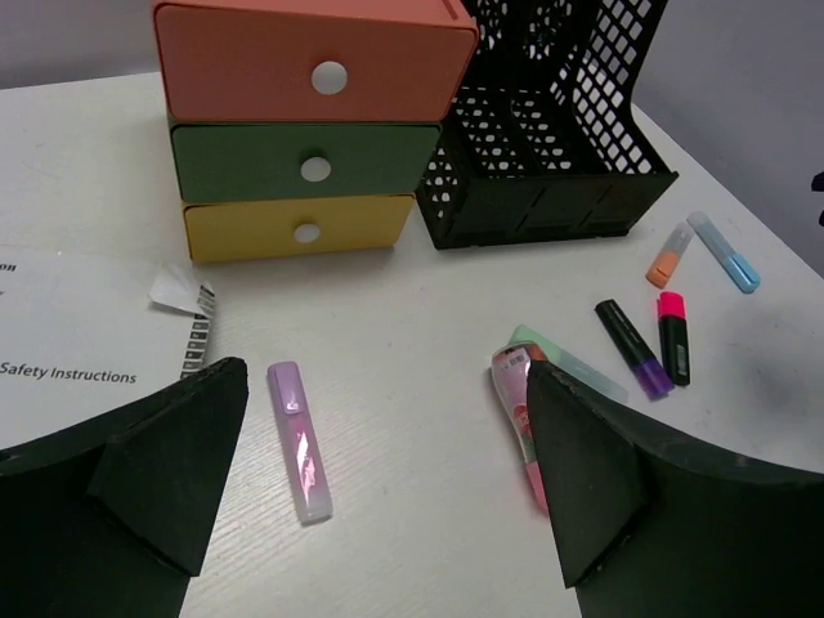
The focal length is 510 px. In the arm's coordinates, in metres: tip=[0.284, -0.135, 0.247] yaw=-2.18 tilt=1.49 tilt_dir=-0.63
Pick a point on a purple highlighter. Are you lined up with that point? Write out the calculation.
Purple highlighter: at (301, 456)
Going straight down, the gripper lands at: (302, 533)
Error right in the picture ≈ -0.008 m
Error up in the picture ≈ 0.048 m
Picture right, in the arm's axes = (cos(yaw), sin(yaw)) = (cos(-2.18), sin(-2.18)) = (-0.572, -0.820)
Picture up, in the arm's axes = (-sin(yaw), cos(yaw)) = (0.820, -0.572)
Move = error right × picture right + error up × picture up = -0.008 × (-0.572, -0.820) + 0.048 × (0.820, -0.572) = (0.044, -0.021) m
Target = tip + move = (0.284, -0.135) + (0.044, -0.021) = (0.328, -0.156) m
Length of the move = √(0.044² + (-0.021)²) = 0.049 m
Lined up (within 0.02 m)? 0.049 ≥ 0.02, so no
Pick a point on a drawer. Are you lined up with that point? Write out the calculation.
Drawer: at (264, 61)
Going straight down, the gripper lands at: (302, 533)
Error right in the picture ≈ -0.069 m
Error up in the picture ≈ 0.221 m
Picture right, in the arm's axes = (cos(yaw), sin(yaw)) = (cos(-2.18), sin(-2.18)) = (-0.572, -0.820)
Picture up, in the arm's axes = (-sin(yaw), cos(yaw)) = (0.820, -0.572)
Move = error right × picture right + error up × picture up = -0.069 × (-0.572, -0.820) + 0.221 × (0.820, -0.572) = (0.221, -0.070) m
Target = tip + move = (0.284, -0.135) + (0.221, -0.070) = (0.505, -0.205) m
Length of the move = √(0.221² + (-0.070)²) = 0.232 m
Lined up (within 0.02 m)? 0.232 ≥ 0.02, so no
